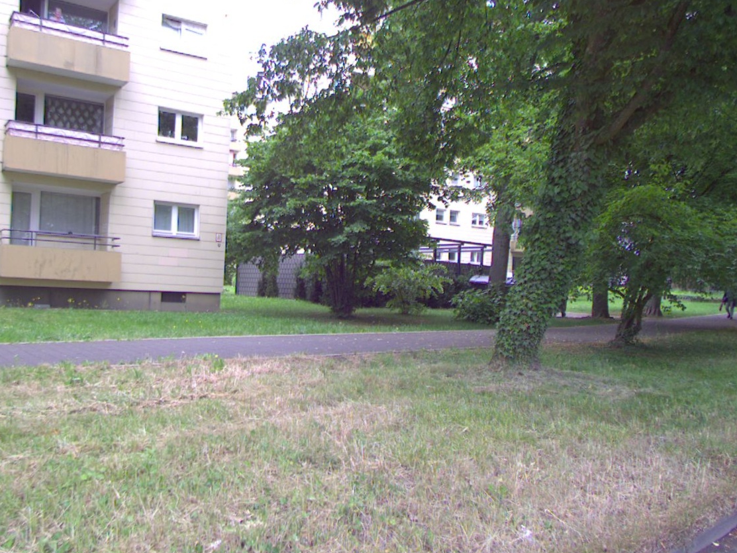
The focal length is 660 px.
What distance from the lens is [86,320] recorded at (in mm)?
13632

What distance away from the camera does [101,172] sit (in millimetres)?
16615

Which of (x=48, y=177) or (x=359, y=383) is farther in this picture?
(x=48, y=177)

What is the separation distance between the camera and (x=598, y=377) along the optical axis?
351 inches

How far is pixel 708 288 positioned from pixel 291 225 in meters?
11.8

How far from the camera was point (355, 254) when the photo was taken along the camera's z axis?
66.9 feet

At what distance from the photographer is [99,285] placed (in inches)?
681

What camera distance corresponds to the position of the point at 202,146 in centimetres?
1916

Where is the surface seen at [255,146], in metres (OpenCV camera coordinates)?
(-3.14, -3.49, 18.12)

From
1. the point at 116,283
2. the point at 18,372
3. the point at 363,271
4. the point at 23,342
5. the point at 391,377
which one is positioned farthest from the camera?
the point at 363,271

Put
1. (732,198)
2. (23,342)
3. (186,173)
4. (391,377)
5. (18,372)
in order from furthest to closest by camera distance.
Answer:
(186,173)
(732,198)
(23,342)
(391,377)
(18,372)

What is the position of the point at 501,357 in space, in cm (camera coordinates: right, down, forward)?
(172, 104, 910)

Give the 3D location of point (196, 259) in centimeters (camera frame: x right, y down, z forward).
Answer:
(-510, -47, 1906)

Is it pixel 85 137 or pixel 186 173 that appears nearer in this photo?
pixel 85 137

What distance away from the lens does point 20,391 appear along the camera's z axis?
564cm

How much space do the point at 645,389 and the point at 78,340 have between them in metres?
8.04

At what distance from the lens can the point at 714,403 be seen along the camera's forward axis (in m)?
7.54

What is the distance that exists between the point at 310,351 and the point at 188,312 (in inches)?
291

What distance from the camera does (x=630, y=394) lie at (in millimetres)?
7808

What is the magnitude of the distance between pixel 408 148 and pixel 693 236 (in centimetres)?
487

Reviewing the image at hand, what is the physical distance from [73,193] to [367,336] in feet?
33.6

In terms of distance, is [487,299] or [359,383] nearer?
[359,383]

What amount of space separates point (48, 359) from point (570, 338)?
11394mm
